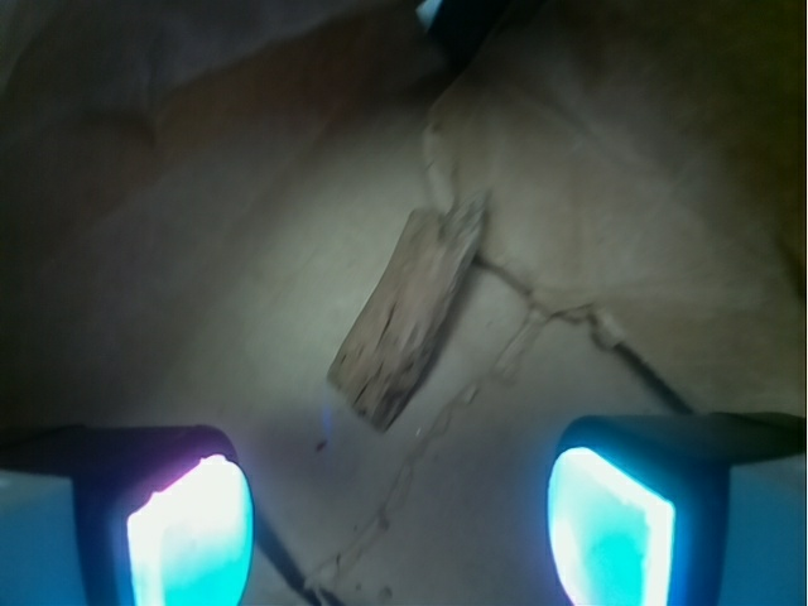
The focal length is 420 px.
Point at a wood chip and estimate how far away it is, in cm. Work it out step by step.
Pixel: (409, 308)
Edge pixels: (354, 412), (463, 207)
Size in the image = √((463 − 354)² + (412 − 207)²) = 232 px
Physical size ≈ 6.2 cm
Distance from the camera = focal length × physical size / size in the image = 420 × 6.2 / 232 = 11.2 cm
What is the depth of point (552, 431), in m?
0.118
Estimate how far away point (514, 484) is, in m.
0.116
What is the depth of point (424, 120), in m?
0.131
